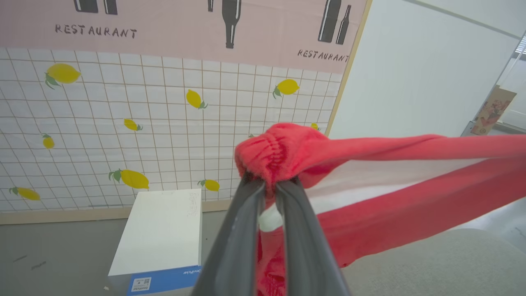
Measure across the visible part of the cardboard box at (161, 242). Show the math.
Physical size: about 22.9 cm
Endpoints: (119, 242), (200, 242)
Size in pixels = 200 - 119 = 81 px
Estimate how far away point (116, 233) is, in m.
0.708
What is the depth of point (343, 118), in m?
0.952
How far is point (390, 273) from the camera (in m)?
0.364
